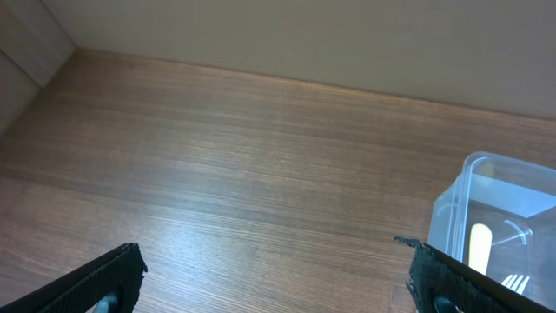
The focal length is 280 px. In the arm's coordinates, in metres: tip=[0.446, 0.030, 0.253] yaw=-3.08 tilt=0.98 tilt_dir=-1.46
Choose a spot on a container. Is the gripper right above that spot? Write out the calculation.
Container: at (500, 195)
Where the gripper would land: (292, 299)
Offset right in the picture ≈ 0.244 m
Offset up in the picture ≈ 0.107 m
Picture right, in the arm's axes = (cos(yaw), sin(yaw)) = (cos(-3.08), sin(-3.08)) = (-0.998, -0.062)
Picture up, in the arm's axes = (-sin(yaw), cos(yaw)) = (0.062, -0.998)
Move = offset right × picture right + offset up × picture up = 0.244 × (-0.998, -0.062) + 0.107 × (0.062, -0.998) = (-0.237, -0.122) m
New position = tip + move = (0.446, 0.030) + (-0.237, -0.122) = (0.209, -0.092) m
Length of the move = √((-0.237)² + (-0.122)²) = 0.267 m
Lined up (within 0.02 m)? 0.267 ≥ 0.02, so no
